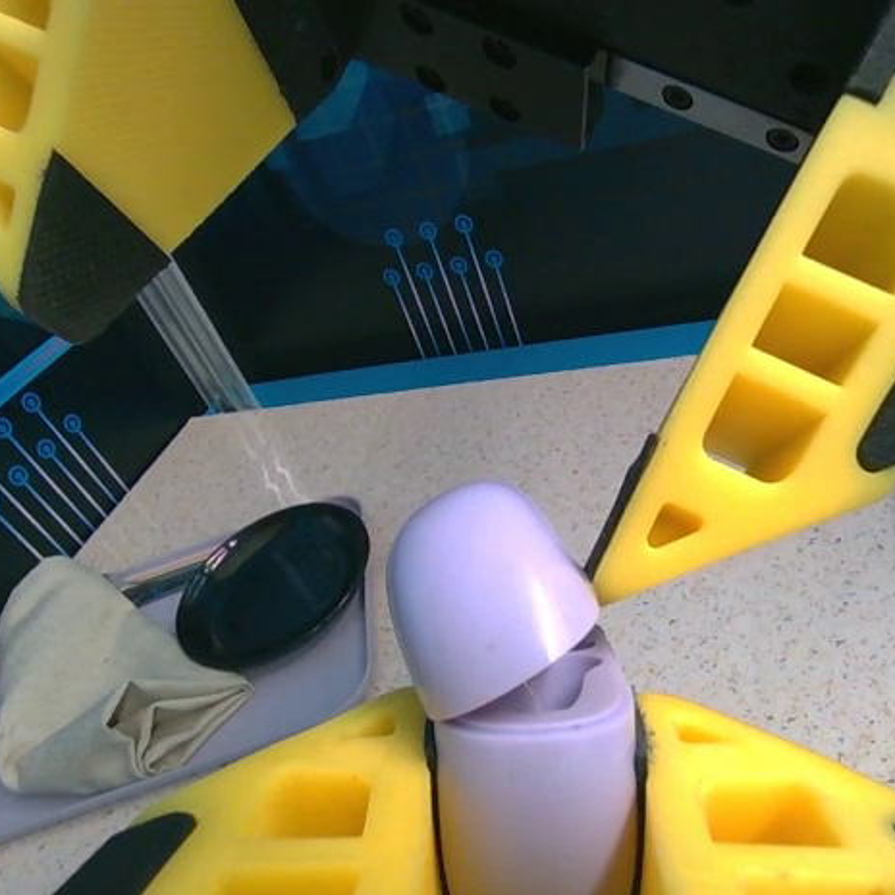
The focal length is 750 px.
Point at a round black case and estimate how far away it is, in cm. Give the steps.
Position in the image: (272, 579)
Edge pixels: (181, 647), (364, 525)
Size in the image = √((364 − 181)² + (647 − 525)²) = 220 px
Real size ≈ 15.0 cm
Distance = focal length × real size ÷ size in the image = 750 × 15.0 ÷ 220 = 51.1 cm
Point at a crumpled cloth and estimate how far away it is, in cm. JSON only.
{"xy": [97, 674], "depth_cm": 51.1}
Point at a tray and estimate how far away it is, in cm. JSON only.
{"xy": [330, 674], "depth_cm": 48.3}
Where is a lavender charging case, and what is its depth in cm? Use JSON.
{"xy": [515, 774], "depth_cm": 6.8}
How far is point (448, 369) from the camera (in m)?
0.772
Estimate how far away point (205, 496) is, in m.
0.699
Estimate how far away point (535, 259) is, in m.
0.706
